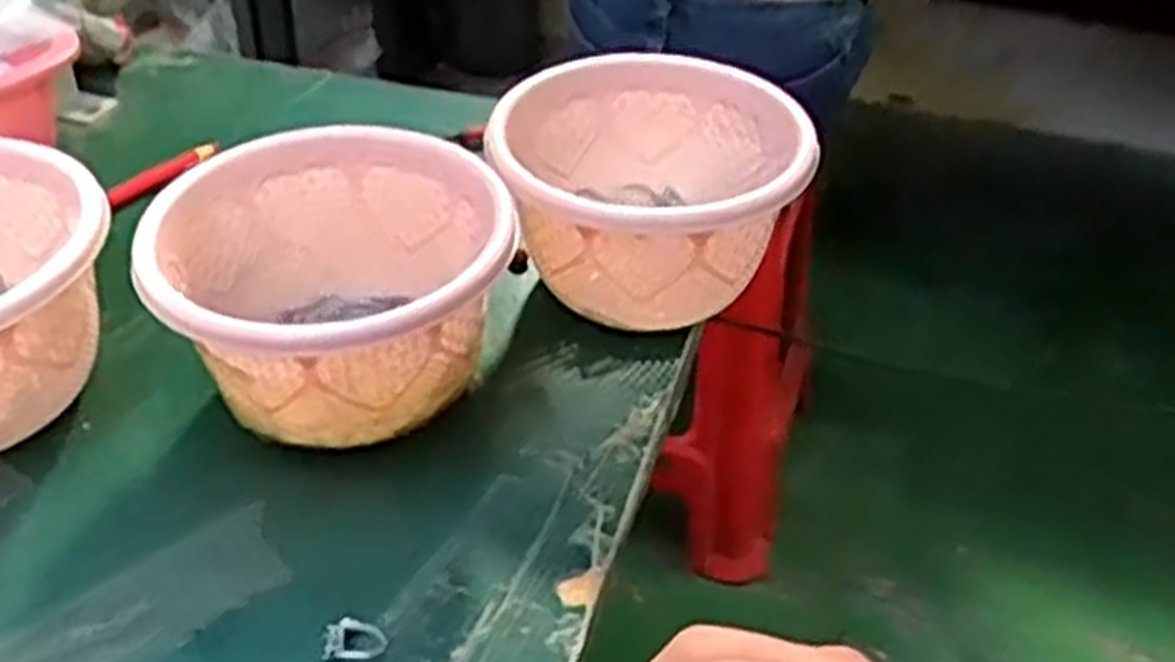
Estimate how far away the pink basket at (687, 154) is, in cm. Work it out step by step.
Edges: (484, 152), (821, 152)
Actual span ≈ 16.2 cm
Span in pixels = 821 - 484 = 337 px
Focal length ≈ 1100 px
Distance = focal length · actual span / span in pixels = 1100 · 16.2 / 337 = 52.9 cm
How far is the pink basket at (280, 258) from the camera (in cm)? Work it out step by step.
Edges: (131, 248), (518, 248)
Actual span ≈ 16.7 cm
Span in pixels = 518 - 131 = 387 px
Distance = focal length · actual span / span in pixels = 1100 · 16.7 / 387 = 47.5 cm
